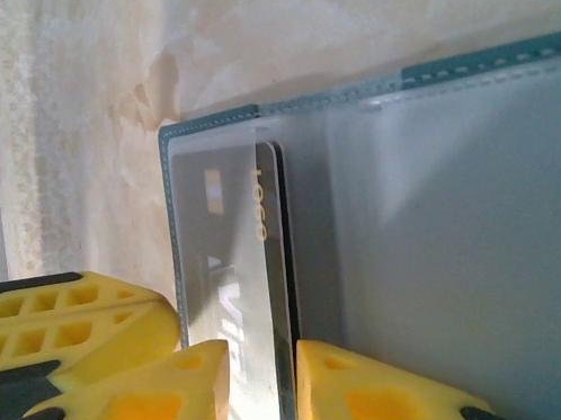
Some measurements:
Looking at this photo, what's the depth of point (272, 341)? About 11.5 centimetres
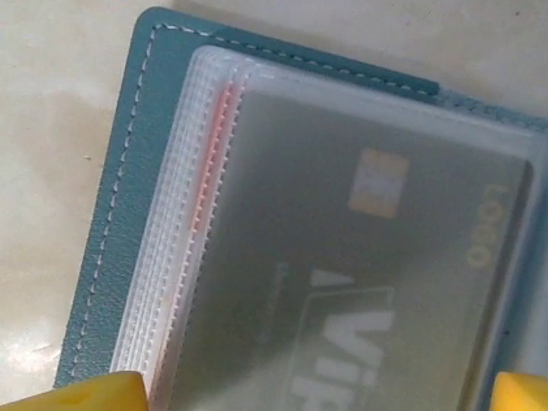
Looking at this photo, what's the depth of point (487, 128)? About 8.9 centimetres
